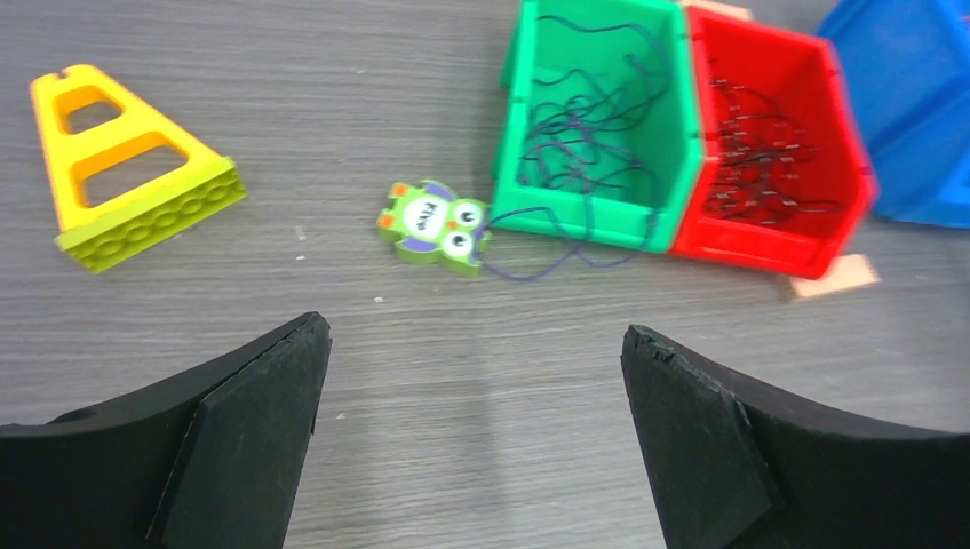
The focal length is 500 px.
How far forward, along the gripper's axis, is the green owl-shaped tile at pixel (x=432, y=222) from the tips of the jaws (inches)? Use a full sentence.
The green owl-shaped tile at pixel (x=432, y=222) lies ahead of the gripper tips, along the gripper axis, by 5.8 in.
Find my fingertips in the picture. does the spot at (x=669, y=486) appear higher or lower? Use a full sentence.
The spot at (x=669, y=486) is lower in the picture.
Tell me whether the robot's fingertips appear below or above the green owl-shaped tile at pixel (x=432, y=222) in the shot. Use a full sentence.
The robot's fingertips appear below the green owl-shaped tile at pixel (x=432, y=222) in the shot.
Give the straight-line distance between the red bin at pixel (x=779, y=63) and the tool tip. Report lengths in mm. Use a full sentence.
The distance from the fingertips to the red bin at pixel (x=779, y=63) is 384 mm.
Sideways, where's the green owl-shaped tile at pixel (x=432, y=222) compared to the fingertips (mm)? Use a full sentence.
The left-right offset of the green owl-shaped tile at pixel (x=432, y=222) with respect to the end effector is 29 mm to the left.
